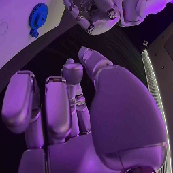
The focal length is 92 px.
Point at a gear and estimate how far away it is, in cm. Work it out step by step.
Pixel: (37, 16)
Opposite edges: (32, 28), (44, 4)
Apparent size = √((44 − 32)² + (28 − 4)²) = 27 px
Actual size ≈ 5.7 cm
Distance from the camera = focal length × actual size / apparent size = 92 × 5.7 / 27 = 19.4 cm
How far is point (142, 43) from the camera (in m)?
2.53
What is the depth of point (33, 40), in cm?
24.4
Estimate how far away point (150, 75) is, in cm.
209.8
